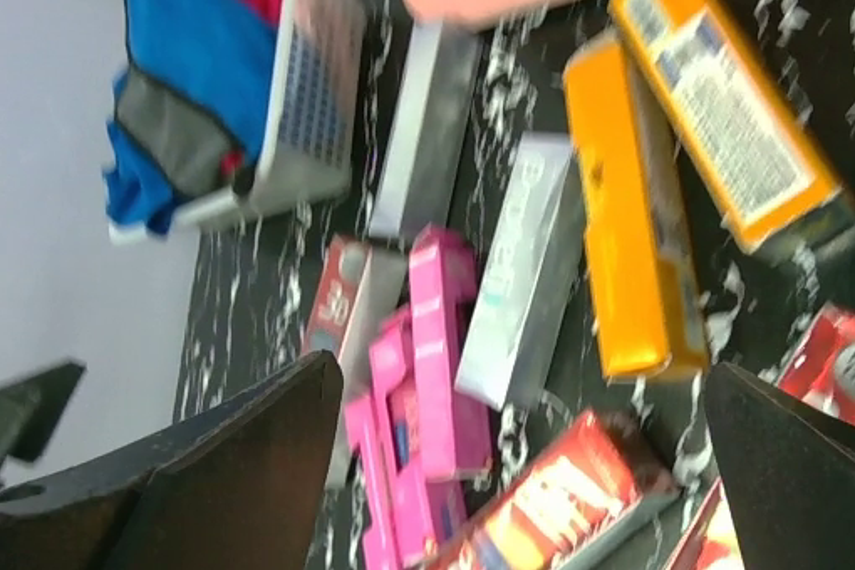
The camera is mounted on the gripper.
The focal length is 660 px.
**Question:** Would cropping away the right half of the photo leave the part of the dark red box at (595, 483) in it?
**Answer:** no

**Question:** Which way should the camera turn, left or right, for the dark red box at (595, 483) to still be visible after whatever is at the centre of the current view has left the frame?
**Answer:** right

